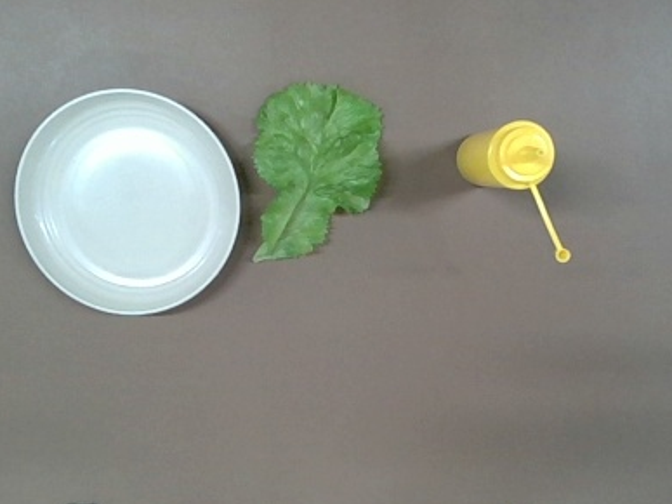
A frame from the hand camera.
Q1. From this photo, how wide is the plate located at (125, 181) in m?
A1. 0.201 meters

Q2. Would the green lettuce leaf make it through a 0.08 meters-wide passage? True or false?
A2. false

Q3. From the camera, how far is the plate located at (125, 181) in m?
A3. 0.608 meters

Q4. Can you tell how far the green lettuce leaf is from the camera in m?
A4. 0.586 meters

